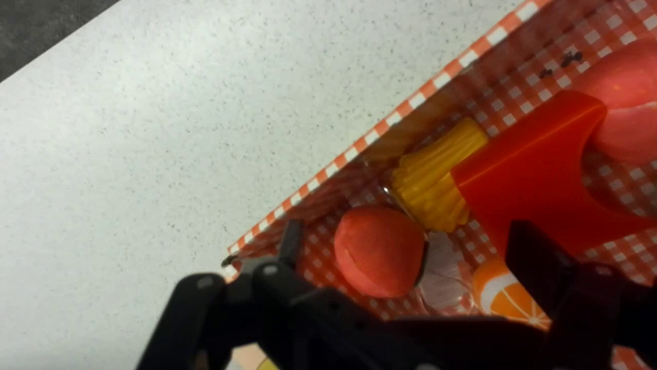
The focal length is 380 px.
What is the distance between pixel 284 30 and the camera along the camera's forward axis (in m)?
0.236

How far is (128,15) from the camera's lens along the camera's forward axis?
0.263 m

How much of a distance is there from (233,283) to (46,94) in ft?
0.967

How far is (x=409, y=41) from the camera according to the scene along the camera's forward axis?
21.8cm

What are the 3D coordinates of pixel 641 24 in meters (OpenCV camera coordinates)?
(0.151, -0.078, 0.183)

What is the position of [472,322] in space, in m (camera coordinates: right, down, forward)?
(0.036, 0.035, 0.096)

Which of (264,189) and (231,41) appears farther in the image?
(264,189)

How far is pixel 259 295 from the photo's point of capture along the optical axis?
4.32 inches

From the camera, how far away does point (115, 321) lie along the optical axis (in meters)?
0.379

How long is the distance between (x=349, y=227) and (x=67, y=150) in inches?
10.57

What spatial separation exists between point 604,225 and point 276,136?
19.4 cm

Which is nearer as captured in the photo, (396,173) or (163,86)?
(396,173)

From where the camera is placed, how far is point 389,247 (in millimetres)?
193

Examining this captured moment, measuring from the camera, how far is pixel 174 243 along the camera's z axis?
12.66 inches

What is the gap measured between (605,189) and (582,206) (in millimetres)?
48

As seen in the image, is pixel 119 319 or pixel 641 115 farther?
pixel 119 319

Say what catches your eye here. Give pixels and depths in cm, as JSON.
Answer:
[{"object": "probable strawberry plushie", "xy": [380, 252], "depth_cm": 19.1}, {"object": "orange slice", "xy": [505, 296], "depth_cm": 20.3}]

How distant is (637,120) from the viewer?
0.499ft
